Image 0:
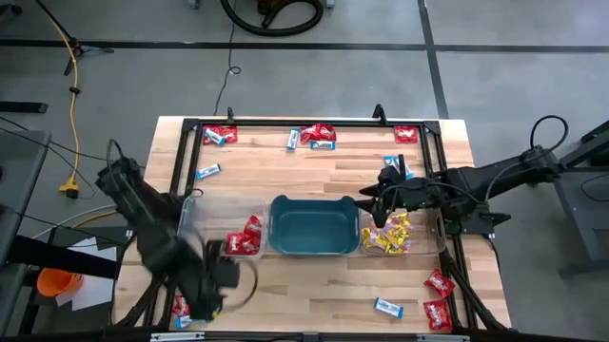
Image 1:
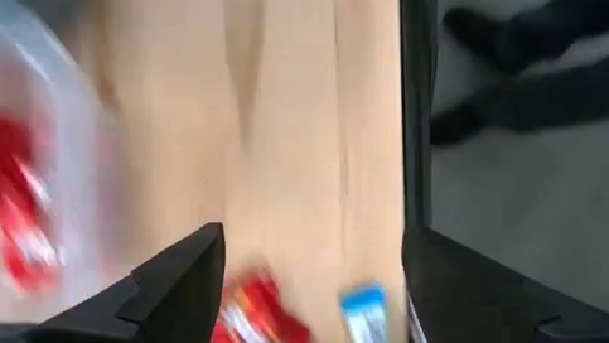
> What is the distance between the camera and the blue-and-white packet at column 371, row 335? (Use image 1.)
32.4cm
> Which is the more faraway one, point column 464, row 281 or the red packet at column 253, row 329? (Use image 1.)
the red packet at column 253, row 329
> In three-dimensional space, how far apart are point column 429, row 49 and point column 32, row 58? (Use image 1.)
29.5cm
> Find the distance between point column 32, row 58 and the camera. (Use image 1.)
27.6cm
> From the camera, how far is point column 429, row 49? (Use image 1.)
32.7cm
